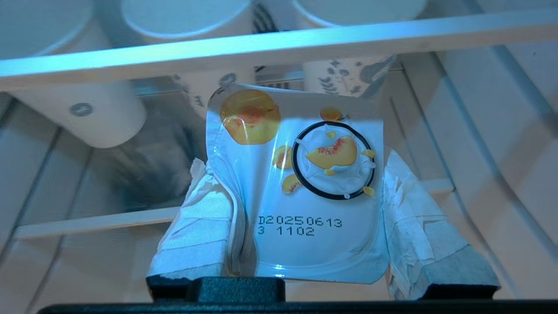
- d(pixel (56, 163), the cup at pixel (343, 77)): 9.2 in.
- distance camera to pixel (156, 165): 11.2 in.
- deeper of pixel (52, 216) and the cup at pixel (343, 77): Pixel (52, 216).
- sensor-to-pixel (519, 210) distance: 4.9 in.
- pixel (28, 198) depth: 8.1 in.
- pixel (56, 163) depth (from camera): 9.0 in.
